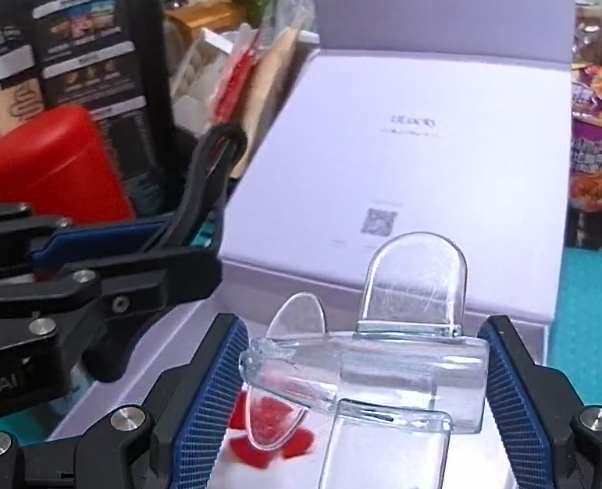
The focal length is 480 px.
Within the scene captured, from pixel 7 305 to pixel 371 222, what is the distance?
221 millimetres

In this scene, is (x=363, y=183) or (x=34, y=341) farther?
(x=363, y=183)

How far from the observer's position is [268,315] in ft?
1.068

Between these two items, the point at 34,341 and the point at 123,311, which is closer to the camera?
the point at 34,341

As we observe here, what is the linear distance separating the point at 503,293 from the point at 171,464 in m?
0.211

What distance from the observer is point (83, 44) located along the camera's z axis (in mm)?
353

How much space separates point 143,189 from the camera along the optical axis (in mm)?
421

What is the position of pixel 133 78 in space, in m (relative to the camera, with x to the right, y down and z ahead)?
(-0.145, -0.135, 0.371)

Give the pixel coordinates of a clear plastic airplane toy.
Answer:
(373, 357)

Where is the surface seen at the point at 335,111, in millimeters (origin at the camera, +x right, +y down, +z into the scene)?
(25, -100, 354)

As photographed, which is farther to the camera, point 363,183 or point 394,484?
point 363,183

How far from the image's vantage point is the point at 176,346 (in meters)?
0.303

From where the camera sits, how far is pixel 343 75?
14.81 inches

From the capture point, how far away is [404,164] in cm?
30.6

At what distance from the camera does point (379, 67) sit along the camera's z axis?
1.211 feet

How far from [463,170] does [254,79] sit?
0.674ft

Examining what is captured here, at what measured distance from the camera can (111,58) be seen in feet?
1.184

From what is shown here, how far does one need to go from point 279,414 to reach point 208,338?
0.154m
